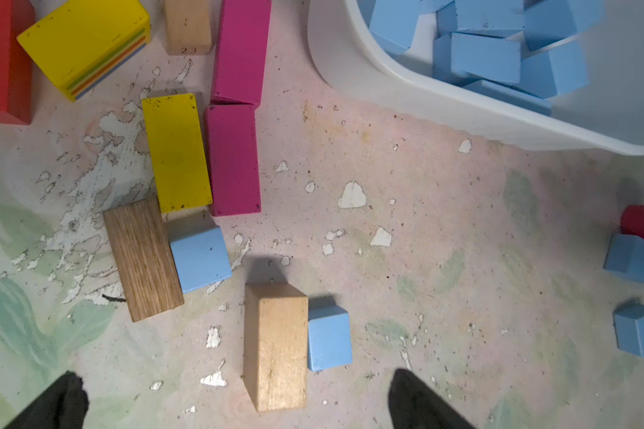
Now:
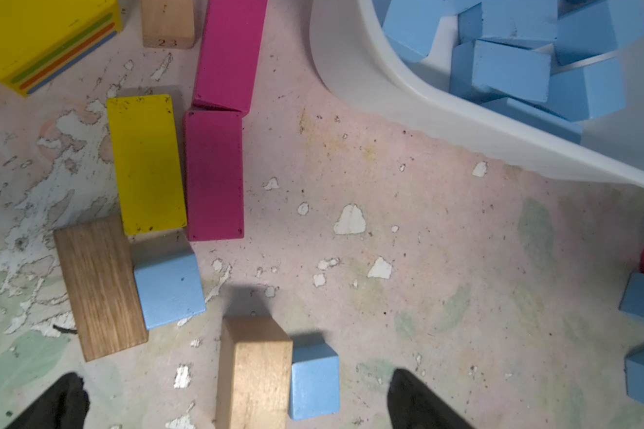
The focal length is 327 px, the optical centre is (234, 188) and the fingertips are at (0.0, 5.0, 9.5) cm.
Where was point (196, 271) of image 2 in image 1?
[222, 242]
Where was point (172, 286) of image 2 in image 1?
[203, 255]
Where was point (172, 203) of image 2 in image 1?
[199, 184]
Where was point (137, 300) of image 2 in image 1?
[174, 268]
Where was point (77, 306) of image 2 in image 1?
[124, 274]
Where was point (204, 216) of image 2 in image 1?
[226, 194]
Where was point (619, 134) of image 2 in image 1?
[586, 107]
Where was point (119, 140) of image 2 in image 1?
[153, 133]
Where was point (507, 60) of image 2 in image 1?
[481, 48]
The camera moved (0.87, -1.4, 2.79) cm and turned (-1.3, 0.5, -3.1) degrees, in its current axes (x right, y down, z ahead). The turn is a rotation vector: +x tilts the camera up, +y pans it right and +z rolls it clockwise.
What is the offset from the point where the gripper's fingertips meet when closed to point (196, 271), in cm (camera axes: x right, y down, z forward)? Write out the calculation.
Match in image 1: (222, 242)
Lens distortion: small
Corrected for the turn = (222, 242) rotated by (1.3, -0.5, 3.1) degrees = (216, 234)
Shift in y = 234 − 271 = -37 px
Pixels from centre = 234 − 188 = 46 px
Depth = (focal length × move down − pixels from centre × move ahead) ÷ shift = (327 × (-1.4) − 46 × 2.79) ÷ (-37) = (-457.8 − 128.34) ÷ (-37) = -586.14 ÷ (-37) = 15.8 cm
Right of the camera ≈ -1.9 cm
Down from the camera ≈ 3.7 cm
From the fingertips = (right, down, depth) − fingertips = (-1.9, 3.7, 15.8) − (0.0, 5.0, 9.5) = (-1.9, -1.3, 6.3) cm
Is that point where the fingertips would close? no
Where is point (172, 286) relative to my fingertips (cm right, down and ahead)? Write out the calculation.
Match in image 1: (203, 255)
Lens distortion: small
Corrected for the turn = (203, 255) rotated by (1.3, -0.5, 3.1) degrees = (197, 246)
Shift in y = 246 − 286 = -40 px
Pixels from centre = 246 − 188 = 58 px
Depth = (focal length × move down − pixels from centre × move ahead) ÷ shift = (327 × (-1.4) − 58 × 2.79) ÷ (-40) = (-457.8 − 161.82) ÷ (-40) = -619.62 ÷ (-40) = 15.5 cm
Right of the camera ≈ -2.9 cm
Down from the camera ≈ 4.3 cm
From the fingertips = (right, down, depth) − fingertips = (-2.9, 4.3, 15.5) − (0.0, 5.0, 9.5) = (-2.9, -0.7, 6.0) cm
Is that point where the fingertips would close? no
